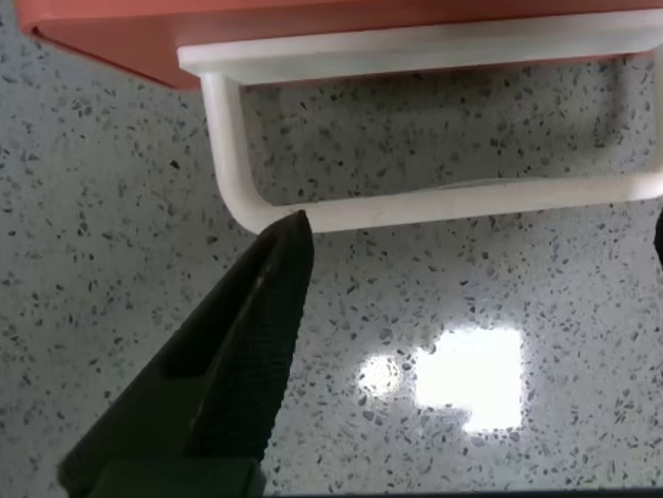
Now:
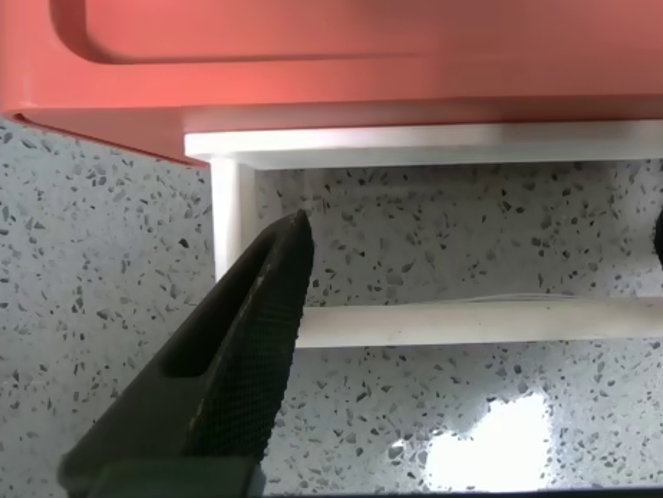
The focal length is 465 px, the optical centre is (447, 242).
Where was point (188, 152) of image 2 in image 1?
[182, 66]
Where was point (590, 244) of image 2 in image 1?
[541, 142]
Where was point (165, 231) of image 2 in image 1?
[156, 155]
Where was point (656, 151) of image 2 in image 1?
[588, 47]
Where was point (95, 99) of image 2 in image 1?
[105, 10]
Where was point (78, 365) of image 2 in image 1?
[91, 282]
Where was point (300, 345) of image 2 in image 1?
hidden
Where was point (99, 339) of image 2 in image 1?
[108, 258]
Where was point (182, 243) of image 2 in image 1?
[174, 164]
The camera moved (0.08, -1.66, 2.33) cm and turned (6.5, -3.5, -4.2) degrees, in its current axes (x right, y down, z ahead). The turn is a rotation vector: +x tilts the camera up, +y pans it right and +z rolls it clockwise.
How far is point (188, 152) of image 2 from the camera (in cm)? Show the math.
Same point in image 1: (182, 66)
Lens distortion: small
Without the rotation = (182, 66) rotated by (-6.5, 3.5, 4.2) degrees = (238, 112)
Disparity in x = 238 - 188 = 50 px
Pixels from centre = 238 - 447 = -209 px
Depth = (focal length * move right - pixels from centre * move ahead) / disparity = (465 * 0.08 - (-209) * 2.33) / 50 = (37.2 - (-486.97)) / 50 = 524.17 / 50 = 10.5 cm
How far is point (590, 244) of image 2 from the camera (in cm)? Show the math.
Same point in image 1: (541, 142)
Lens distortion: small
Without the rotation = (541, 142) rotated by (-6.5, 3.5, 4.2) degrees = (574, 203)
Disparity in y = 203 - 244 = -41 px
Pixels from centre = 203 - 242 = -39 px
Depth = (focal length * move down - pixels from centre * move ahead) / disparity = (465 * (-1.66) - (-39) * 2.33) / (-41) = (-771.9 - (-90.87)) / (-41) = -681.03 / (-41) = 16.6 cm
